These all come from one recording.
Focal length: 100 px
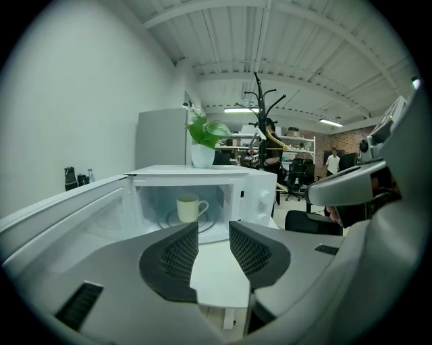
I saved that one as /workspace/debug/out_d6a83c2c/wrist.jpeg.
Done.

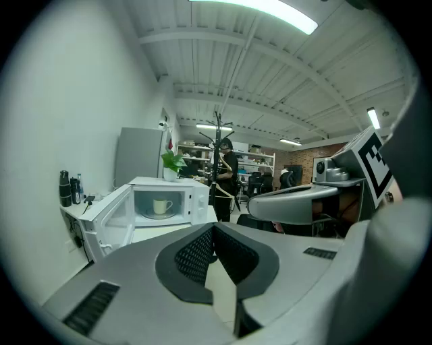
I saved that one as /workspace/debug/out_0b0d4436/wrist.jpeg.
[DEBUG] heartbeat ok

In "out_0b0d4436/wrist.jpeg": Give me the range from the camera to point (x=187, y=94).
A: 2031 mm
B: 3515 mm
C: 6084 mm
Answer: A
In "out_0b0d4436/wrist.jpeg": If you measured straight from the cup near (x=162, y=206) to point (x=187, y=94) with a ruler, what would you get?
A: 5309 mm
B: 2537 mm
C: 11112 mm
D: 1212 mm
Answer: B
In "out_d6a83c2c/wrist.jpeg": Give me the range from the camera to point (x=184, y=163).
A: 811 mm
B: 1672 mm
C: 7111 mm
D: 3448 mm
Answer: A
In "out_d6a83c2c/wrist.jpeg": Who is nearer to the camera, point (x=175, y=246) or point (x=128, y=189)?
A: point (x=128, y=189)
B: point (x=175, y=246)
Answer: B
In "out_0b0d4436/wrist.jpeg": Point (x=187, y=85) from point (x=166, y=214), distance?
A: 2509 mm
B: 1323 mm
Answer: A
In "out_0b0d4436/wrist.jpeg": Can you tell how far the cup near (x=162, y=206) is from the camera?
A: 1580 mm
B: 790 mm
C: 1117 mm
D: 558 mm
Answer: D
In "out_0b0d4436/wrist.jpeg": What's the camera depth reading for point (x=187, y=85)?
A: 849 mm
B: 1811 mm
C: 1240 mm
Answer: B
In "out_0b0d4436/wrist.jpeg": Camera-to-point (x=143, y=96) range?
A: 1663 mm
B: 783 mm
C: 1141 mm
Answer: C
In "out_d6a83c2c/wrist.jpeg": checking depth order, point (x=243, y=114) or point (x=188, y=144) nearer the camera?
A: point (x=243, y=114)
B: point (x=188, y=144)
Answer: B
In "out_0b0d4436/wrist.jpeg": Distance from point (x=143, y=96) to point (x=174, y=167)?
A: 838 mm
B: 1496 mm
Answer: B
